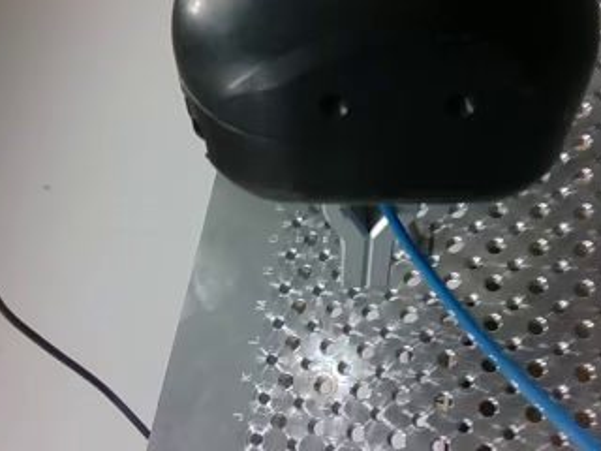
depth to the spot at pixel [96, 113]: 1448 millimetres
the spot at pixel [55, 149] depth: 1429 millimetres
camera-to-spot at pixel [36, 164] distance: 1427 millimetres
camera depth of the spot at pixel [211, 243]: 346 millimetres
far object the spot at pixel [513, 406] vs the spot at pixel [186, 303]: the spot at pixel [186, 303]
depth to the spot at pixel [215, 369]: 311 millimetres
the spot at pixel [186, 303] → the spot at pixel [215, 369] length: 45 millimetres
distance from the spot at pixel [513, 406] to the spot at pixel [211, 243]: 190 millimetres
